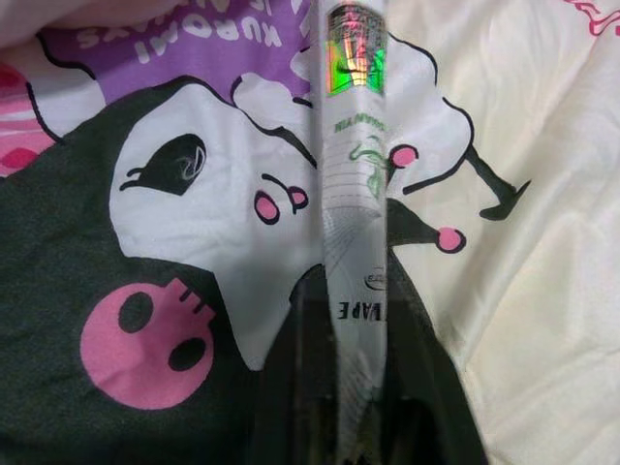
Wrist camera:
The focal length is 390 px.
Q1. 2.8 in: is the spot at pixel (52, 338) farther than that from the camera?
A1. Yep

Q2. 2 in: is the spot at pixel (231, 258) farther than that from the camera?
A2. Yep

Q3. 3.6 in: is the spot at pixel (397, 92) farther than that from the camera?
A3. Yep

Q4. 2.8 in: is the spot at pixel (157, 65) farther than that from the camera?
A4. Yep

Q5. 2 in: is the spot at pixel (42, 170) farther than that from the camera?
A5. Yep

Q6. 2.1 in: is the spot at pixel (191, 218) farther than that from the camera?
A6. Yep

